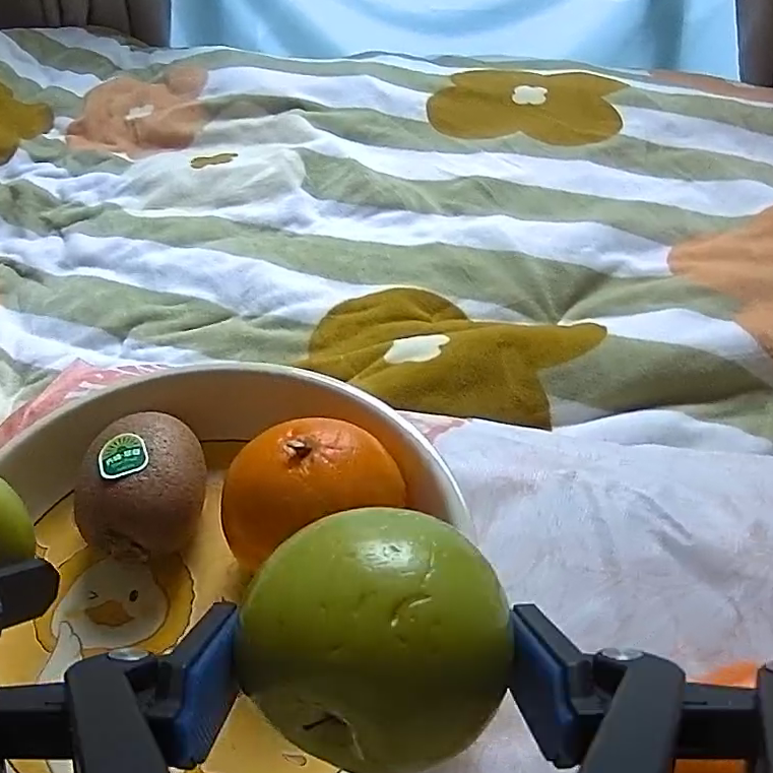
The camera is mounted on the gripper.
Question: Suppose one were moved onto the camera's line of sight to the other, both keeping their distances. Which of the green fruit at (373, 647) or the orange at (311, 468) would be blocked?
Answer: the orange

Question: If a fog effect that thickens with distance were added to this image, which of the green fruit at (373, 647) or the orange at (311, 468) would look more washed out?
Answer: the orange

